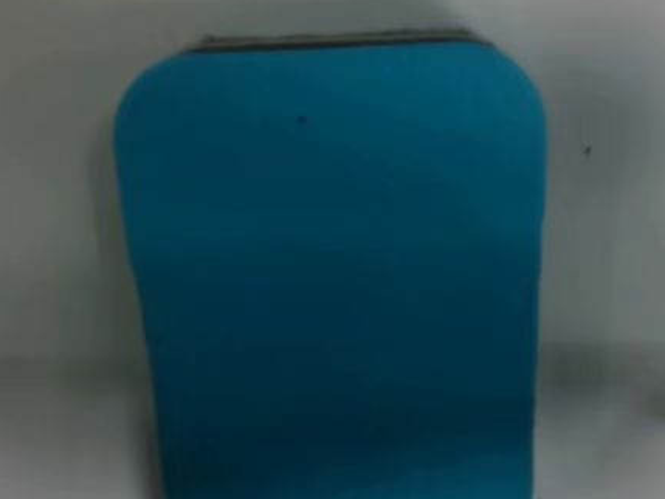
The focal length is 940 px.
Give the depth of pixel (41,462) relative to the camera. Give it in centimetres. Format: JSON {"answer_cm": 14.6}
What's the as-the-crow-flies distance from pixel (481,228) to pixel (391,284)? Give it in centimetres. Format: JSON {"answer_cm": 1.3}
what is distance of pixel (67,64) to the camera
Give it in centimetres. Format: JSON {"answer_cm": 13.1}
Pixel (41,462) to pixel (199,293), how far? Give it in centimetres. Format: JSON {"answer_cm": 4.6}
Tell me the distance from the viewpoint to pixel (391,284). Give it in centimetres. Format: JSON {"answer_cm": 12.0}
